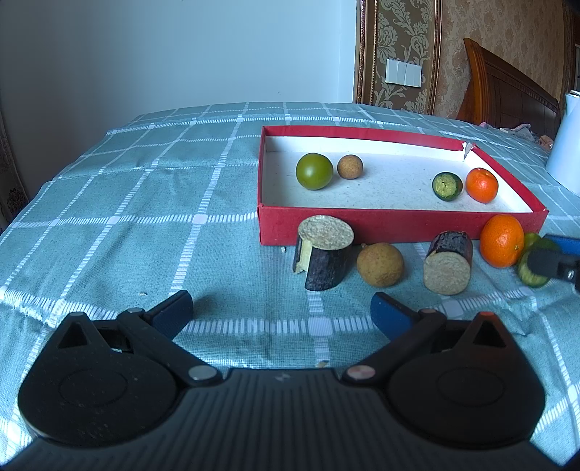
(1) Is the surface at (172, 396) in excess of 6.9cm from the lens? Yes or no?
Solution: No.
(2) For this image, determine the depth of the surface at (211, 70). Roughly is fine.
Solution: 69cm.
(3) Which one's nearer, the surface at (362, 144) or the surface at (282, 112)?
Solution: The surface at (362, 144).
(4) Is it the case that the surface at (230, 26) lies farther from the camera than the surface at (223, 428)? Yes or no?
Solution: Yes.
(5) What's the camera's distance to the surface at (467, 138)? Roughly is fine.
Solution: 48cm.
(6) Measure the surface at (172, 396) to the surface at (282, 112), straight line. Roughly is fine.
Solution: 54cm.
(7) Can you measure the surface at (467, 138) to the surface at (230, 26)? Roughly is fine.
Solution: 71cm.
